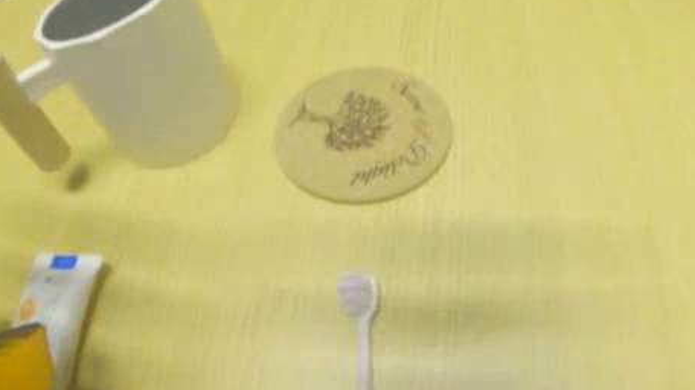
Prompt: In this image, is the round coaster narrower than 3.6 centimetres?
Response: no

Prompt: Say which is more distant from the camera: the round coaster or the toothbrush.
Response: The farther one is the round coaster.

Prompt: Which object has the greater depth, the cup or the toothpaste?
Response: The toothpaste.

